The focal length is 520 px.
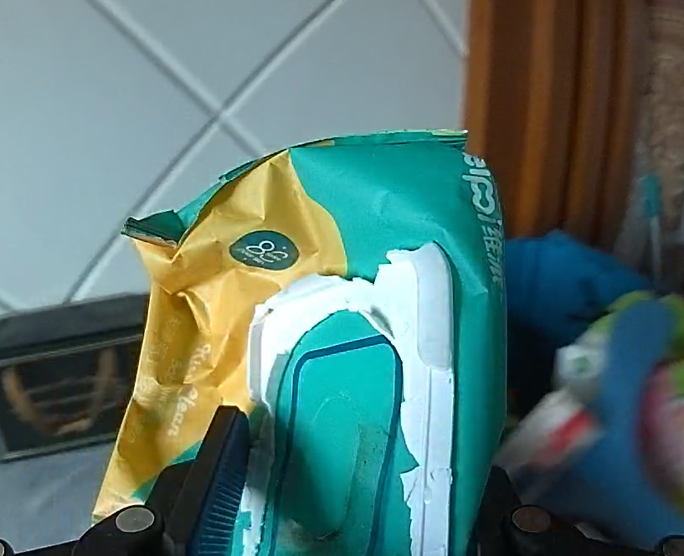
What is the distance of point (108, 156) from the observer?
67.2 cm

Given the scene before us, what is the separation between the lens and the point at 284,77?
0.764m

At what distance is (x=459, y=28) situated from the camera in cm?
89.0

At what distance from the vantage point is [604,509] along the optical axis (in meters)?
0.262

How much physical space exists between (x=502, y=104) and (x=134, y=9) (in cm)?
62.9

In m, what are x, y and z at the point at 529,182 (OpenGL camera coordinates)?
(0.358, 0.181, -0.930)

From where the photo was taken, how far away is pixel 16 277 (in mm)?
652

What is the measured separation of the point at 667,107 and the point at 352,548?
141.2 centimetres

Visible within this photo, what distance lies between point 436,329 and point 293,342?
33mm

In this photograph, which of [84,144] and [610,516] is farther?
[84,144]

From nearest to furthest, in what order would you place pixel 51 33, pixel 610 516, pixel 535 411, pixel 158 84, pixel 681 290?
pixel 610 516 → pixel 535 411 → pixel 51 33 → pixel 158 84 → pixel 681 290

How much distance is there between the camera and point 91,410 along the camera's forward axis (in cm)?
63.9

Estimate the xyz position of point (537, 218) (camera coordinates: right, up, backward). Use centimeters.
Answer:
(37.9, 11.5, -95.1)

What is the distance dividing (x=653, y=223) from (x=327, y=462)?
135.1cm

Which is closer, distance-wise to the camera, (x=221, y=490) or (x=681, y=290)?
(x=221, y=490)

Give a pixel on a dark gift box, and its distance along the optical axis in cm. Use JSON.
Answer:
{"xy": [51, 383], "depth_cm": 60.0}

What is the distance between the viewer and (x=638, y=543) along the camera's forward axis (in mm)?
232

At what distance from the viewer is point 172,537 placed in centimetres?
6.7
